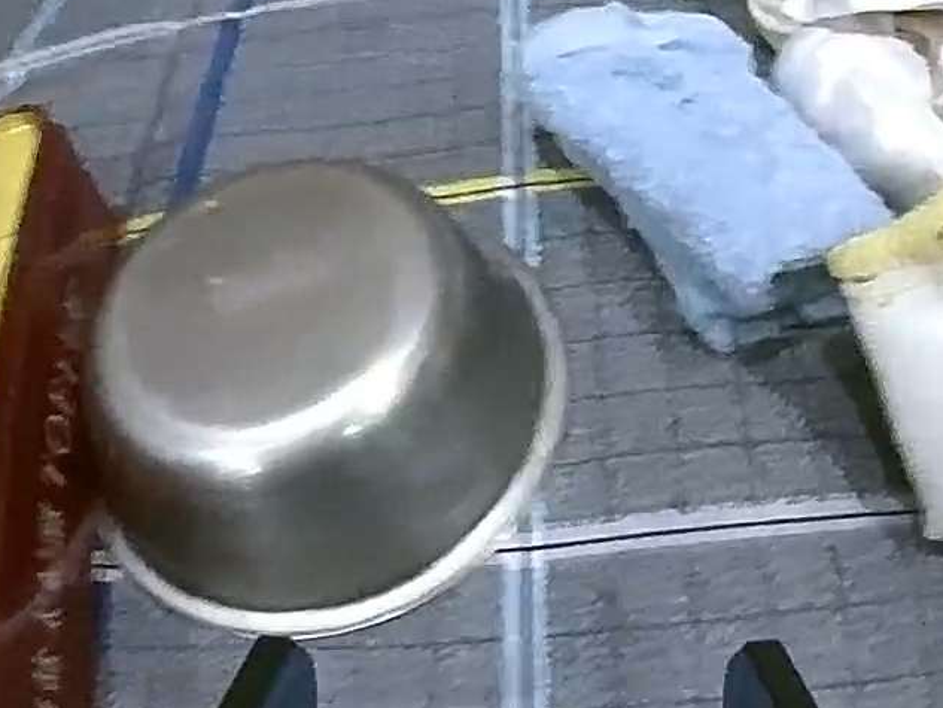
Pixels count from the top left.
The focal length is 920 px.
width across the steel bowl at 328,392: 0.109 m
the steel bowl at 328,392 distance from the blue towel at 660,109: 0.112 m
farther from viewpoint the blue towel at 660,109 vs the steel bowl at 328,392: the blue towel
